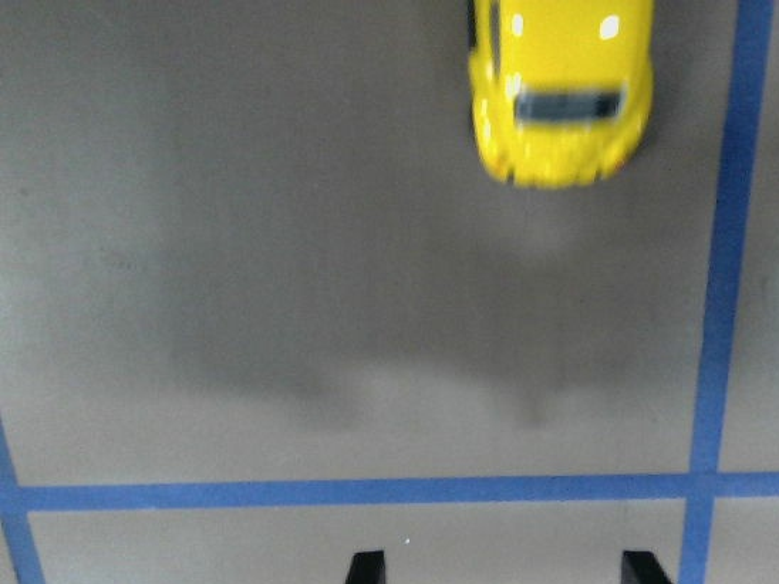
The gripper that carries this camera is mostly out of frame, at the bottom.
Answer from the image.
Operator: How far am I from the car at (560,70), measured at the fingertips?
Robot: 121 mm
